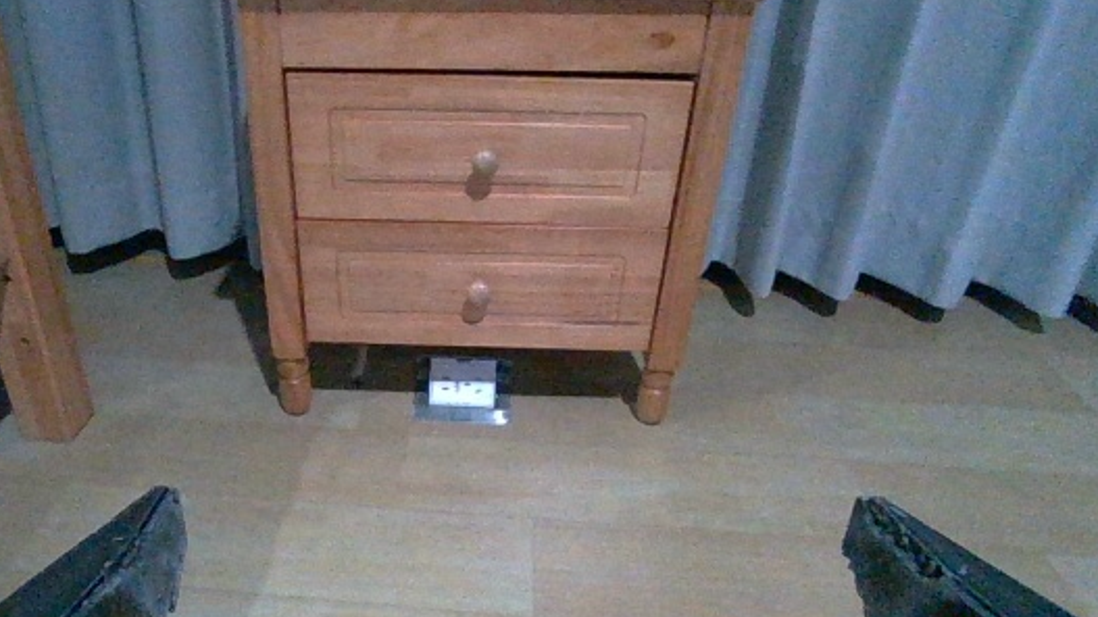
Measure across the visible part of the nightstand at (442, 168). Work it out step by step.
True span ≈ 44.2 cm
Opposite edges: (253, 163), (720, 177)
Apparent span = √((720 - 253)² + (177 - 163)²) = 467 px
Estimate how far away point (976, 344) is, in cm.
112.1
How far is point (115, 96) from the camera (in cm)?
110.0
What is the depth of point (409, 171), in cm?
79.7
